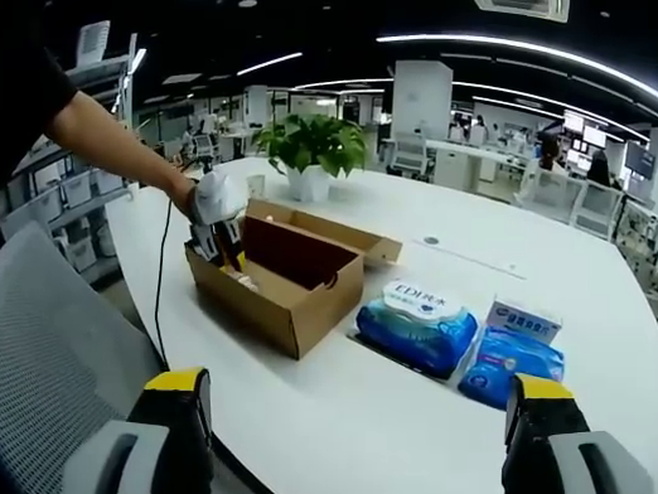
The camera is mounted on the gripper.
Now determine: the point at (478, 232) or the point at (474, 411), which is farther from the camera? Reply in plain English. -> Comparing how far the point at (478, 232) and the point at (474, 411) are from the camera, the farther is the point at (478, 232).
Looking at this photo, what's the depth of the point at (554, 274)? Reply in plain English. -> In camera coordinates, the point at (554, 274) has a depth of 46.7 centimeters.
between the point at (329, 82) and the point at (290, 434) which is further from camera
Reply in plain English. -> Comparing the point at (290, 434) and the point at (329, 82), the more distant object is the point at (329, 82).
